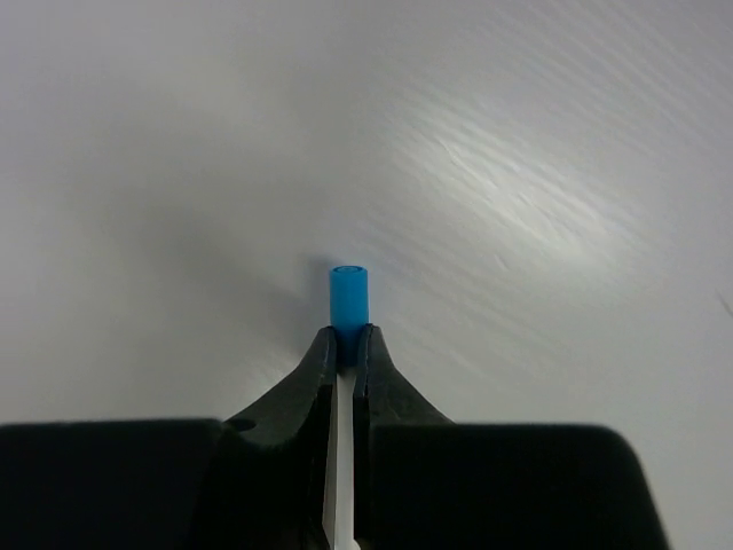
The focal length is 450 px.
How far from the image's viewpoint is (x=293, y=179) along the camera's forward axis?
15.3 cm

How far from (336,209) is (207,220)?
44 mm

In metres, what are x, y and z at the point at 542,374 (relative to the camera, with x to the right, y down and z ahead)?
(0.067, 0.037, 0.173)

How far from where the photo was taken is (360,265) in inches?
6.33

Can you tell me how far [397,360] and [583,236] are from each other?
81 millimetres

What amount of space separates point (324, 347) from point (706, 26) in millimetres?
166

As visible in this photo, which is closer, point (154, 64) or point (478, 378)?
point (154, 64)

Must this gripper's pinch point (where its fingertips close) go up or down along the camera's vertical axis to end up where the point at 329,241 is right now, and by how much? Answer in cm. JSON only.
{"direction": "up", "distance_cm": 3.2}

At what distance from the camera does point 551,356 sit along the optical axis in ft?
0.565

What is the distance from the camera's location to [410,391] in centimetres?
9.2

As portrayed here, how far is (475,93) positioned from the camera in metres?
0.152

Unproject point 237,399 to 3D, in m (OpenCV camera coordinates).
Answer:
(-0.049, 0.045, 0.167)

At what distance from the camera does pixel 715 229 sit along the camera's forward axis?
16.6 centimetres

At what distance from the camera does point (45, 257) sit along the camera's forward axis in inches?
6.03

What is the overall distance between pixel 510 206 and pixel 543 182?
1.4 cm

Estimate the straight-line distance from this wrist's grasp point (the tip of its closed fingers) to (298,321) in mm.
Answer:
25

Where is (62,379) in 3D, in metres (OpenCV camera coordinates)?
(-0.111, 0.037, 0.163)

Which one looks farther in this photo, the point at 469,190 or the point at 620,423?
the point at 620,423

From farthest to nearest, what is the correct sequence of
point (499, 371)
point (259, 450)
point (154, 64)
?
point (499, 371)
point (154, 64)
point (259, 450)

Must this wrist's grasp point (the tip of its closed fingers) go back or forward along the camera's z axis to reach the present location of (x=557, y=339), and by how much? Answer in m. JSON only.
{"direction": "forward", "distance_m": 0.022}

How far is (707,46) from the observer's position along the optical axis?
0.153m

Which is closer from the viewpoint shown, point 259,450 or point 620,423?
point 259,450

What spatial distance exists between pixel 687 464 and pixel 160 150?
23.6 cm

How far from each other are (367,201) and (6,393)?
14.8 cm

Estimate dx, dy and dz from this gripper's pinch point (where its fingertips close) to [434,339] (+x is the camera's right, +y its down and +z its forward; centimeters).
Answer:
(3.0, 0.4, 1.9)

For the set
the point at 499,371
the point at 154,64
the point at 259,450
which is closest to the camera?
the point at 259,450

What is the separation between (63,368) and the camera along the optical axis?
16.2 centimetres
